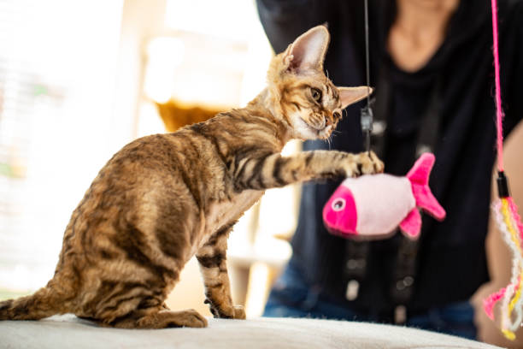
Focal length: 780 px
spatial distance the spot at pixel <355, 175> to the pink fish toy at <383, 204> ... 3.5 centimetres
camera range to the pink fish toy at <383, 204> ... 66.2 centimetres
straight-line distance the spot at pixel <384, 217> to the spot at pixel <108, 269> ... 23.6 centimetres
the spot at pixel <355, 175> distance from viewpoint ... 65.4 centimetres
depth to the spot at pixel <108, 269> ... 64.4 centimetres
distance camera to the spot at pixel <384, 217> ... 66.9 centimetres
